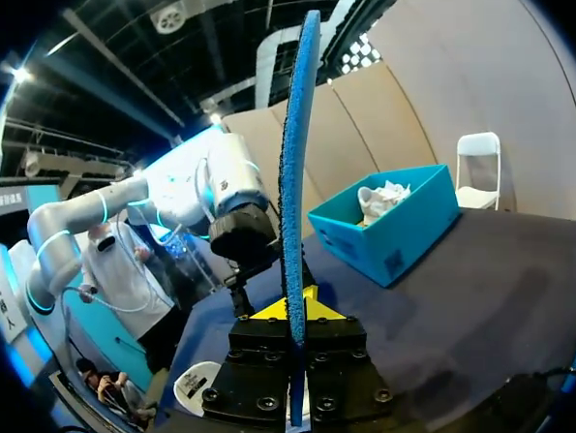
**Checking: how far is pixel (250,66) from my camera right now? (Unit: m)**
about 4.25 m

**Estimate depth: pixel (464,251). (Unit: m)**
about 0.29 m

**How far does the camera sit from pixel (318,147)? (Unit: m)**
about 2.26 m

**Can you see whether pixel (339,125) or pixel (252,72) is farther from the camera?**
pixel (252,72)

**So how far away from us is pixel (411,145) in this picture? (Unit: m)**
about 2.16 m

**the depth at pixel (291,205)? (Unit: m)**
about 0.08 m

